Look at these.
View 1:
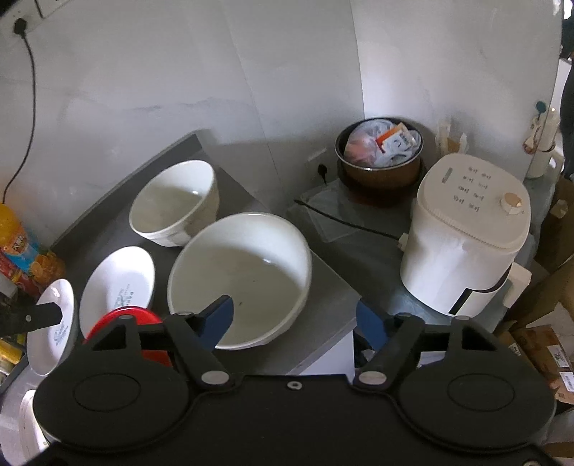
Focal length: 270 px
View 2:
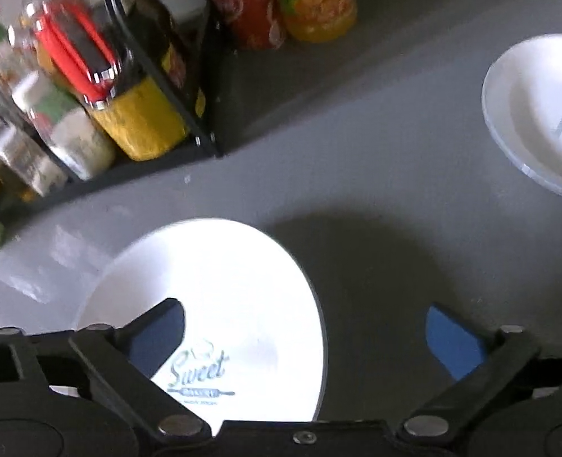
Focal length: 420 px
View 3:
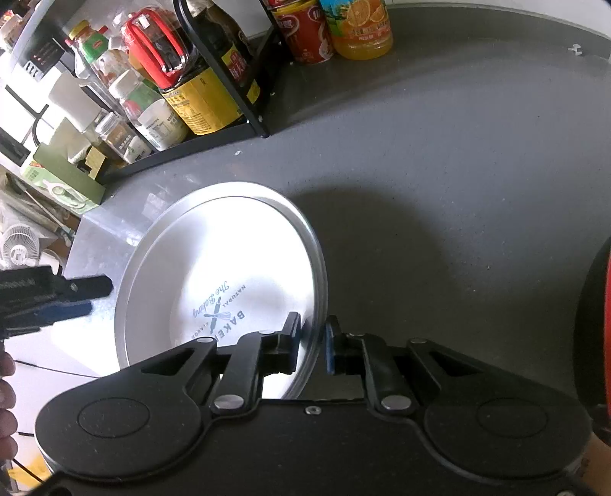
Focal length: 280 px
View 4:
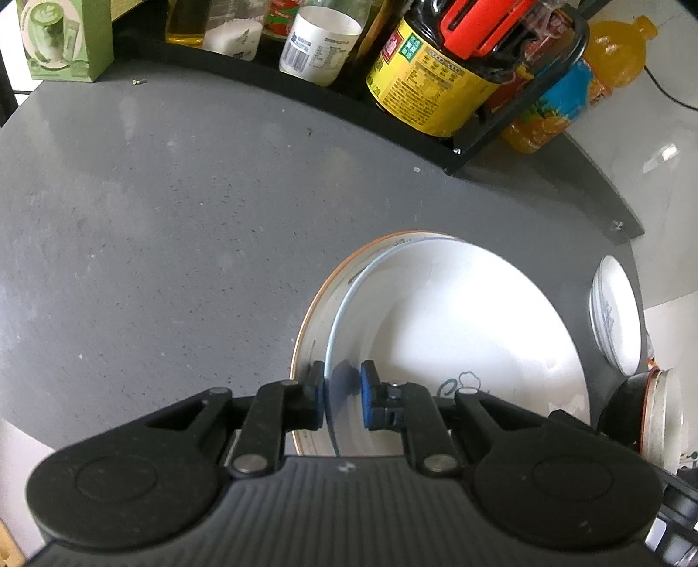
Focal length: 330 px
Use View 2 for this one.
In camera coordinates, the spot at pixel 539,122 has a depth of 0.278 metres.
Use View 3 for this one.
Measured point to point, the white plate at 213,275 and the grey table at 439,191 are 0.192 metres apart.
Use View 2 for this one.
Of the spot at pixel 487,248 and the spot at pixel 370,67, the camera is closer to the spot at pixel 487,248.
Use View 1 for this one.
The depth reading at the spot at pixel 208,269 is 0.290 metres.
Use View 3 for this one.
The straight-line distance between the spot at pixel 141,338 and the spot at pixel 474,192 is 0.294 metres.
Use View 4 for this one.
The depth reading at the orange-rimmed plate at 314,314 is 0.158 metres.
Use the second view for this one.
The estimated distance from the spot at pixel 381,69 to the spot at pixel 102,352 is 0.362 metres.
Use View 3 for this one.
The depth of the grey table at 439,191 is 0.210 metres.
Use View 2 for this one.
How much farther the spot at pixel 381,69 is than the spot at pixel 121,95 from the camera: 0.050 metres.
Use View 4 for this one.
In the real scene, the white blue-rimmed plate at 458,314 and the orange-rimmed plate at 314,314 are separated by 0.103 metres, point to point.
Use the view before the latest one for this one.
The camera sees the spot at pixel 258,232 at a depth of 0.193 metres.
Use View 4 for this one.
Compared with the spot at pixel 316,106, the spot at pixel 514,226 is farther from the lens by 0.065 metres.
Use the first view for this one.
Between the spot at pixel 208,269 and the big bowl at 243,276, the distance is 0.047 metres.
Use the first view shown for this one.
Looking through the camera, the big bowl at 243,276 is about 0.318 metres away.
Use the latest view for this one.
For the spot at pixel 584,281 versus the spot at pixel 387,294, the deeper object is the spot at pixel 584,281.
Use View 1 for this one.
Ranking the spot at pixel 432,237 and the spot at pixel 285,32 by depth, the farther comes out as the spot at pixel 285,32.
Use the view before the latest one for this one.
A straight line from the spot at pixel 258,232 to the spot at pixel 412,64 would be 0.282 metres long.
